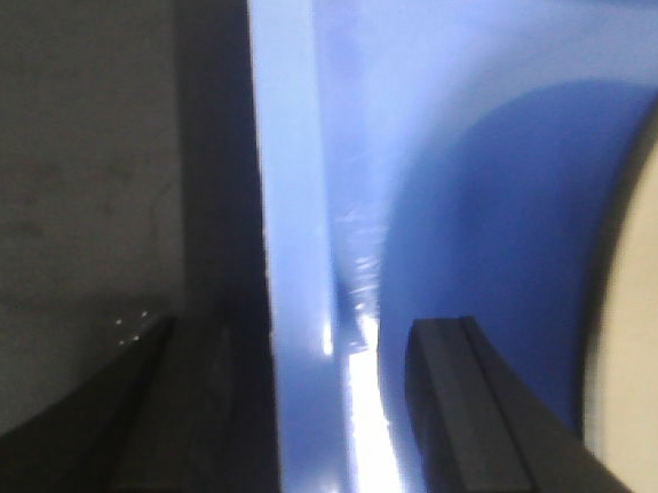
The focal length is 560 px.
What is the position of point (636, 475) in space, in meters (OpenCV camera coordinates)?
(0.073, 0.054, 0.140)

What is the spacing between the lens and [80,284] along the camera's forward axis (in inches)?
5.84

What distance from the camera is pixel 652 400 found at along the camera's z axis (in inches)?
5.62

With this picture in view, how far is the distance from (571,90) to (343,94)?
0.07 metres

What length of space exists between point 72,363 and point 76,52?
0.270 feet

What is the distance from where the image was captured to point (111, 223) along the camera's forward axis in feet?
0.50

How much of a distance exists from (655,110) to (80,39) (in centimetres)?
14.6

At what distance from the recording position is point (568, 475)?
0.07 meters

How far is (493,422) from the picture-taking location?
83mm

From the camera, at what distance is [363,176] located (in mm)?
155

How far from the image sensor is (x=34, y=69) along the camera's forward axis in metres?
0.15

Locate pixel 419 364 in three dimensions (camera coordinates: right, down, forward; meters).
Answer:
(0.016, 0.021, 0.101)

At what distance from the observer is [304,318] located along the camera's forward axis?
0.12 metres

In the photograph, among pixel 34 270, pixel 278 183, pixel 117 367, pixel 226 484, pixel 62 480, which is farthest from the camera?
pixel 226 484

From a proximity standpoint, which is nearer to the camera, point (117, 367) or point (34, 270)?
point (117, 367)

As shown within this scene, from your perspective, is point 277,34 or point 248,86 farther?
point 248,86

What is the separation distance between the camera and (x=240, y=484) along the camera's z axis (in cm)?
16.6

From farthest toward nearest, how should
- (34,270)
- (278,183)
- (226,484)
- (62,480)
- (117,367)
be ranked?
(226,484), (34,270), (278,183), (117,367), (62,480)

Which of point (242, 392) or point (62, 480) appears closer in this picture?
point (62, 480)

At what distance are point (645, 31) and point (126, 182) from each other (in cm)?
17.6

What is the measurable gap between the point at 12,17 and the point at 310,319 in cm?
11.3

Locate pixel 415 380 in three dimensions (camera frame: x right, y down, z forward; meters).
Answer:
(0.016, 0.024, 0.104)
